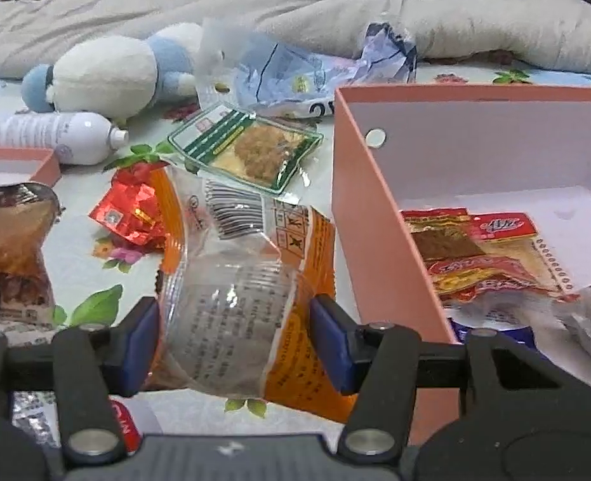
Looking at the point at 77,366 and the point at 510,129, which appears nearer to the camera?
the point at 77,366

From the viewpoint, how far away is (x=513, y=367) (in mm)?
85

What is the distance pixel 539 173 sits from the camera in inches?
17.66

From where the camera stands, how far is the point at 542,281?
0.32 meters

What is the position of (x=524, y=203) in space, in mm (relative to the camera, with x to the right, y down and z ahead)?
(236, -33, 445)

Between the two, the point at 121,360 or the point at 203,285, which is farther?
the point at 203,285

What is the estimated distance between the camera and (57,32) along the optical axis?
2.244 ft

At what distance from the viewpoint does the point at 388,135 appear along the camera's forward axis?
0.41 metres

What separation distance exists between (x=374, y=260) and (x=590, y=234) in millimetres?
273

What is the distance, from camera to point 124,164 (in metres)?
0.49

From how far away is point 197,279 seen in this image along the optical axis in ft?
0.46

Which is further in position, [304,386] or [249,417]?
[249,417]

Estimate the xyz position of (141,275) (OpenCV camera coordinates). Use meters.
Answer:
(-0.125, 0.030, 0.371)

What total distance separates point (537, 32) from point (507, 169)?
42.9 cm

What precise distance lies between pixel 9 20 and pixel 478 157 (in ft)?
3.26

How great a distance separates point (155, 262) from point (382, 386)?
334mm

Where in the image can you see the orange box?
[365,208]

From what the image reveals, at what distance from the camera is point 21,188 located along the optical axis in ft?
0.73
